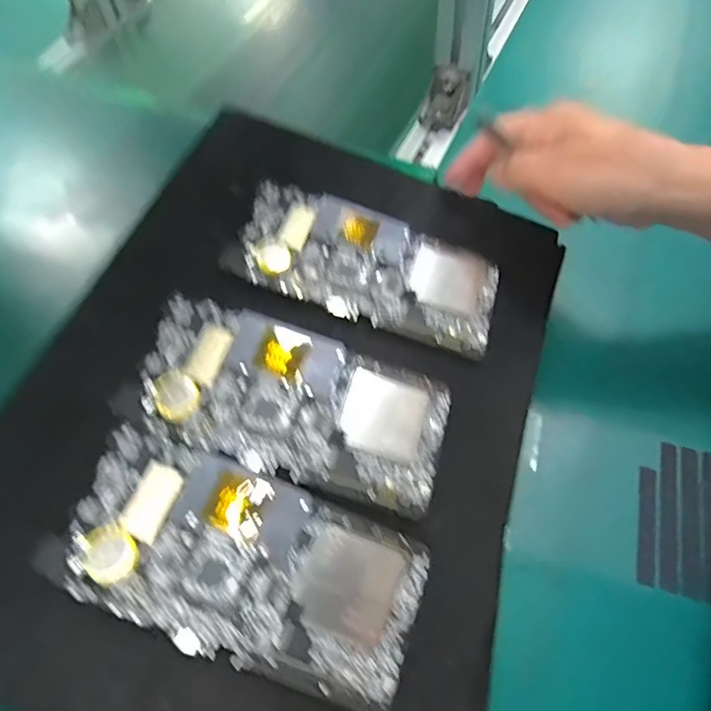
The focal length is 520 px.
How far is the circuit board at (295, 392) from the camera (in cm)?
26.5
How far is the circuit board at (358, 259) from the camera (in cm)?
30.9
